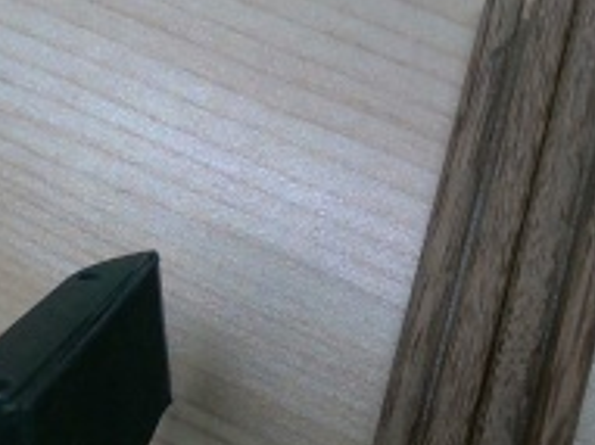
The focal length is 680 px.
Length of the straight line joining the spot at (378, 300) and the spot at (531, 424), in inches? approximately 1.2 inches
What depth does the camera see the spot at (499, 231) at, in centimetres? approximately 10.2 centimetres
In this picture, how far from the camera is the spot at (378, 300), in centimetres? approximately 10.8 centimetres
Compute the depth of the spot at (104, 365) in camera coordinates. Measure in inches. approximately 2.9 inches
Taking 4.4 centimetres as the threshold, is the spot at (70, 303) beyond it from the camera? yes
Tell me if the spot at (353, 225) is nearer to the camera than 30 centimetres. yes
